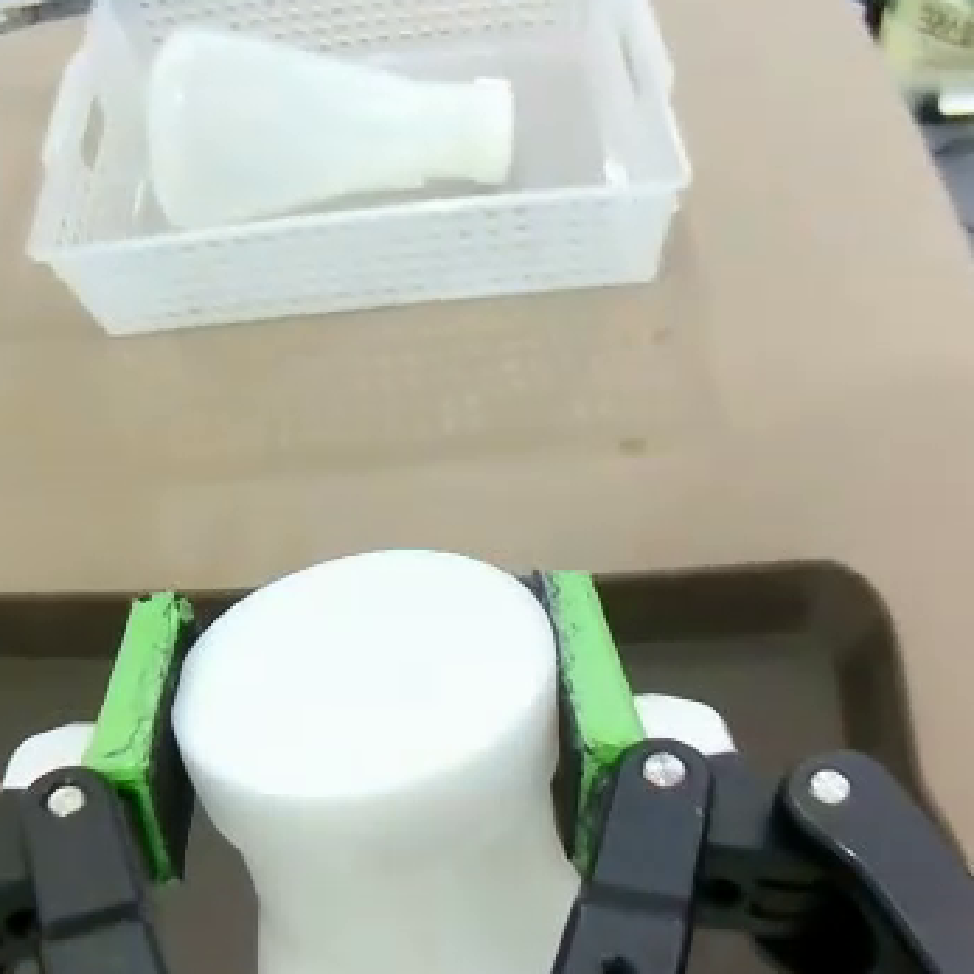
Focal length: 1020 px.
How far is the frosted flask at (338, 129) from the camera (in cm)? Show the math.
True size: about 16.7 cm
Opposite edges: (150, 129), (512, 129)
Size in pixels = 512 - 150 = 362 px
Depth = focal length * true size / size in pixels = 1020 * 16.7 / 362 = 47.1 cm
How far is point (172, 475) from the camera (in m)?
0.443
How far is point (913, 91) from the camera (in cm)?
148.1
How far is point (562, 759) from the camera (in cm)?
12.8
